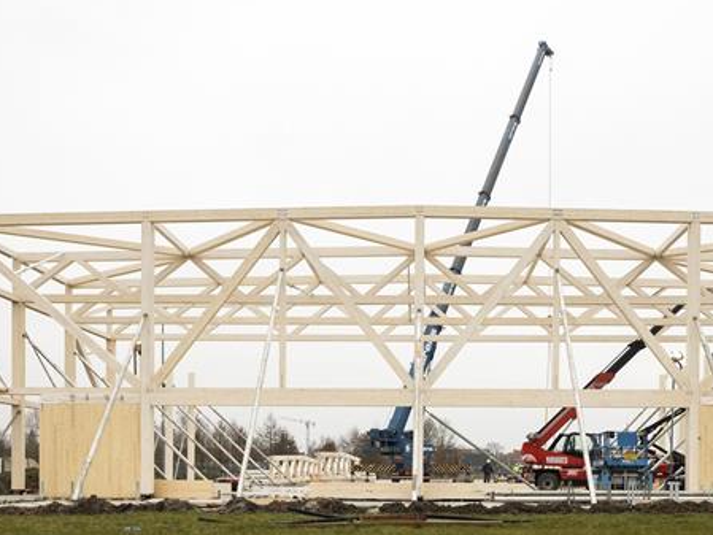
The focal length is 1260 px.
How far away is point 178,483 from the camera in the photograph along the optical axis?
32.3 m

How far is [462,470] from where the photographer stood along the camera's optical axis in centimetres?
5050

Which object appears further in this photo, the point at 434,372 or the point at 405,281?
the point at 405,281

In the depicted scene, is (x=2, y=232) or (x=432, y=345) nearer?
(x=2, y=232)

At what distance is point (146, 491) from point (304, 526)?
34.5 feet

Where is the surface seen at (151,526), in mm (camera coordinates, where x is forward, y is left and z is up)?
(22384, 3615, -4579)

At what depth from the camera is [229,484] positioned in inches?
1287

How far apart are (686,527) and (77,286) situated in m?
22.7

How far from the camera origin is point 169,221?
105 ft

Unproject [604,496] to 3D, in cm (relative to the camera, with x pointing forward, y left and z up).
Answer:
(2849, -567, -524)

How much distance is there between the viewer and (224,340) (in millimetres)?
38773

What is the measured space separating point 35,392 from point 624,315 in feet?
49.3

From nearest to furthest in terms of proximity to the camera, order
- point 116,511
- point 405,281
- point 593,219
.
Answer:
point 116,511, point 593,219, point 405,281

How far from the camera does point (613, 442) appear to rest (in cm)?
3467

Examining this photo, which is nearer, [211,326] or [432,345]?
[211,326]

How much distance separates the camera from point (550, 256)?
3195 cm

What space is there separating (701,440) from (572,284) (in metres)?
5.42

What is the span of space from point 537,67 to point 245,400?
77.7 feet

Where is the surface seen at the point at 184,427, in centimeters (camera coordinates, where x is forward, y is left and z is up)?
(3989, 540, -506)

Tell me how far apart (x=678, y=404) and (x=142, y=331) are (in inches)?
531

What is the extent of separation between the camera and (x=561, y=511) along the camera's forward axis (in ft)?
83.3

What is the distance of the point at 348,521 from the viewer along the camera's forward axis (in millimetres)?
22596

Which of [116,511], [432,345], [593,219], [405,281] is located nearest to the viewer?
[116,511]
